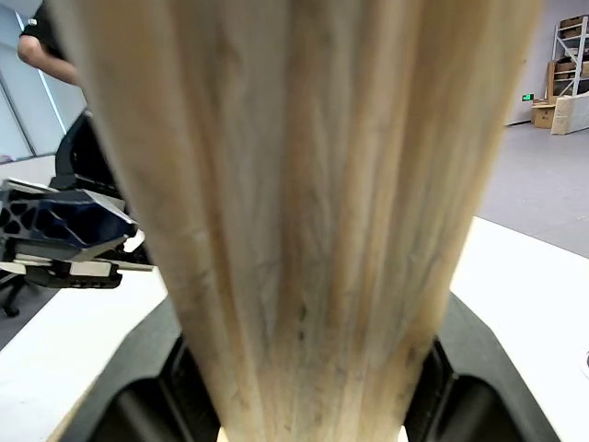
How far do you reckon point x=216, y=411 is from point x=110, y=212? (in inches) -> ~3.6 inches
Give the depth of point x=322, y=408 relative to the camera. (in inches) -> ~2.4 inches
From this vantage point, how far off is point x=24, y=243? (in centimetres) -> ~10.8 centimetres
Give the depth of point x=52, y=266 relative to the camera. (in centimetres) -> ~13.9 centimetres
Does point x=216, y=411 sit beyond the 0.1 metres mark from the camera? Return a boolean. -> false
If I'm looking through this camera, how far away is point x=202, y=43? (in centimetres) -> ~4.3 centimetres
